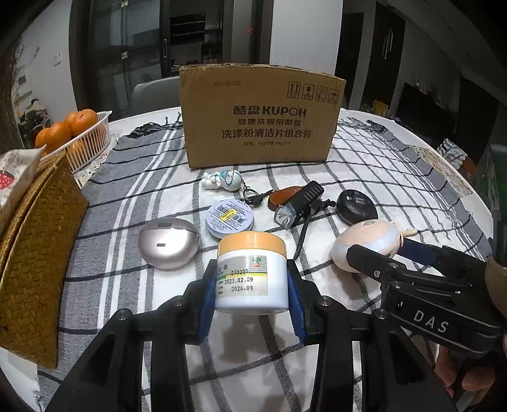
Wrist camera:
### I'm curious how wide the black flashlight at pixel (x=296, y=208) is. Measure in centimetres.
2.7 cm.

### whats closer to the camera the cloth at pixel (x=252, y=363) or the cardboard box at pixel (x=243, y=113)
The cloth.

